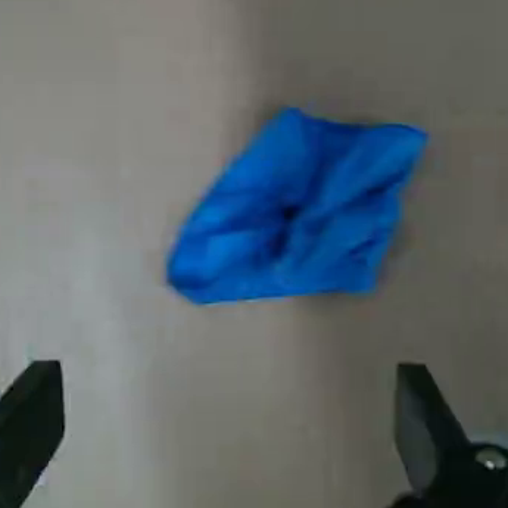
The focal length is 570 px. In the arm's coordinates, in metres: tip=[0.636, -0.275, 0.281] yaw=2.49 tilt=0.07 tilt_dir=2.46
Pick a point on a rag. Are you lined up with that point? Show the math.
Rag: at (298, 208)
Spot straight below the gripper: (233, 205)
Offset right in the image ≈ 0.050 m
Offset up in the image ≈ -0.002 m
Image right, in the arm's axes = (cos(yaw), sin(yaw)) = (cos(2.49), sin(2.49)) = (-0.795, 0.606)
Image up, in the arm's axes = (-sin(yaw), cos(yaw)) = (-0.606, -0.795)
Move = offset right × image right + offset up × image up = 0.050 × (-0.795, 0.606) + (-0.002) × (-0.606, -0.795) = (-0.039, 0.032) m
Goal = tip + move = (0.636, -0.275) + (-0.039, 0.032) = (0.597, -0.243) m
Distance to move = √((-0.039)² + 0.032²) = 0.050 m
Lined up (within 0.02 m)? 0.050 ≥ 0.02, so no
